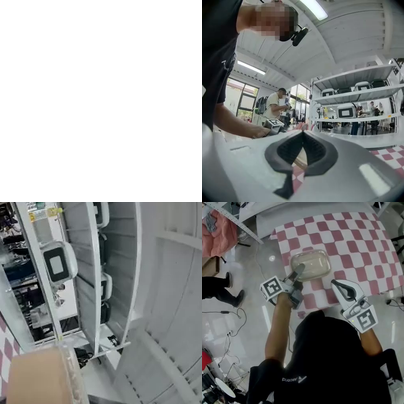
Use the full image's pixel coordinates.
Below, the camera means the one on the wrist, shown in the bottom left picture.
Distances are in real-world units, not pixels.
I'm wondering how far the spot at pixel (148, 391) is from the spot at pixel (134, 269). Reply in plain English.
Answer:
Approximately 373 cm.
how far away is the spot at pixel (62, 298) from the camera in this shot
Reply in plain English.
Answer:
537 cm.
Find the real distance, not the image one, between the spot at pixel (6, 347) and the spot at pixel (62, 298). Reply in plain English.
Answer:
Looks like 521 cm.
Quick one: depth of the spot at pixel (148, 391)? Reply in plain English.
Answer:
341 cm or so.
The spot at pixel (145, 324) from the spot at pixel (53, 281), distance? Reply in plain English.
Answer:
approx 276 cm
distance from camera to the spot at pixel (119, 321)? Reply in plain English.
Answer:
It's about 199 cm away.
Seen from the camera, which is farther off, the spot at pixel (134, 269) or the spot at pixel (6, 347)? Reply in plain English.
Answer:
It would be the spot at pixel (134, 269).
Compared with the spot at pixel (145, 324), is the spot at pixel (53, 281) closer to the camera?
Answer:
Yes
